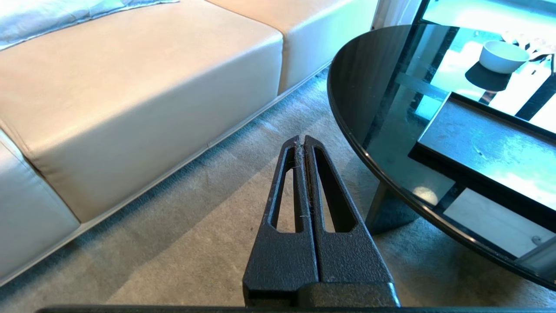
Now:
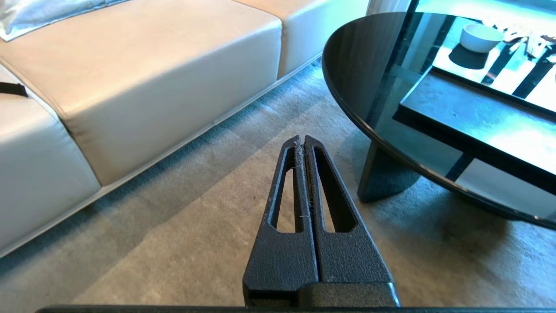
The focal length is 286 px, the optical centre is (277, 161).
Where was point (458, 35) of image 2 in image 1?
[477, 53]
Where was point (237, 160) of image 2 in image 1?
[234, 184]
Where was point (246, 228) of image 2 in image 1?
[242, 265]
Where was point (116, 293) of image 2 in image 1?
out of view
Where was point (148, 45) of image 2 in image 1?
[133, 66]
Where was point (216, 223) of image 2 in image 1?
[209, 259]
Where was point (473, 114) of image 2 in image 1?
[502, 152]
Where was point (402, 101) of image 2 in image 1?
[420, 138]
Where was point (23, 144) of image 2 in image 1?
out of view
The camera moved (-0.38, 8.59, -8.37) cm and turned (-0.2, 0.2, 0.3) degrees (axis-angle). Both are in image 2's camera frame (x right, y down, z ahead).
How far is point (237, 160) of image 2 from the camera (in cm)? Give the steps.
In image 1: (234, 184)
Lens distortion: small
Without the rotation = (234, 184) rotated by (0.2, -0.2, -0.3) degrees = (233, 183)
Parallax in y = 183 - 160 = 23 px
Pixels from centre = 183 - 161 = 22 px
Depth = (focal length * move down - pixels from centre * move ahead) / parallax = (286 * 8.59 - 22 * (-8.37)) / 23 = (2456.74 - (-184.14)) / 23 = 2640.88 / 23 = 114.8 cm
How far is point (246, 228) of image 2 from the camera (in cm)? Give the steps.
In image 1: (242, 265)
Lens distortion: small
Without the rotation = (242, 265) rotated by (0.2, -0.2, -0.3) degrees = (242, 264)
Parallax in y = 264 - 228 = 36 px
Pixels from centre = 264 - 161 = 103 px
Depth = (focal length * move down - pixels from centre * move ahead) / parallax = (286 * 8.59 - 103 * (-8.37)) / 36 = (2456.74 - (-862.11)) / 36 = 3318.85 / 36 = 92.2 cm
